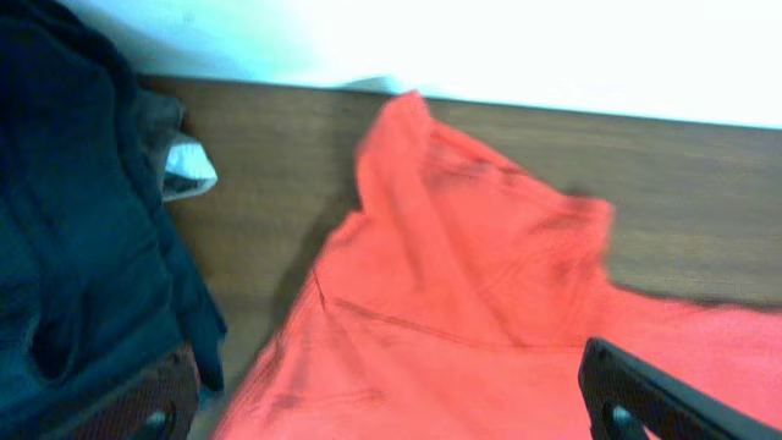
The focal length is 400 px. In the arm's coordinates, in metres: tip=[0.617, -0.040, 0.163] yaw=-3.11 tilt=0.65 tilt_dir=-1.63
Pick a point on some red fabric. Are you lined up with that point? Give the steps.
Red fabric: pixel (460, 295)
Going straight down, the gripper lands at: (370, 320)
Error right in the picture: about 0.060 m
Error up in the picture: about 0.017 m
Picture right, in the arm's axes = (cos(yaw), sin(yaw)) = (cos(-3.11), sin(-3.11)) = (-1.000, -0.032)
Picture up, in the arm's axes = (-sin(yaw), cos(yaw)) = (0.032, -1.000)
Move = error right * picture right + error up * picture up = 0.060 * (-1.000, -0.032) + 0.017 * (0.032, -1.000) = (-0.059, -0.019) m
Target = tip + move = (0.617, -0.040) + (-0.059, -0.019) = (0.558, -0.059) m
Length of the move = sqrt((-0.059)^2 + (-0.019)^2) = 0.062 m
Lined up (within 0.02 m)? 0.062 >= 0.02, so no
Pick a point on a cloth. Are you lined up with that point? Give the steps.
Cloth: pixel (106, 301)
Going straight down, the gripper lands at: (370, 320)
Error right in the picture: about -0.139 m
Error up in the picture: about 0.012 m
Picture right, in the arm's axes = (cos(yaw), sin(yaw)) = (cos(-3.11), sin(-3.11)) = (-1.000, -0.032)
Picture up, in the arm's axes = (-sin(yaw), cos(yaw)) = (0.032, -1.000)
Move = error right * picture right + error up * picture up = -0.139 * (-1.000, -0.032) + 0.012 * (0.032, -1.000) = (0.139, -0.008) m
Target = tip + move = (0.617, -0.040) + (0.139, -0.008) = (0.756, -0.048) m
Length of the move = sqrt(0.139^2 + (-0.008)^2) = 0.139 m
Lined up (within 0.02 m)? 0.139 >= 0.02, so no
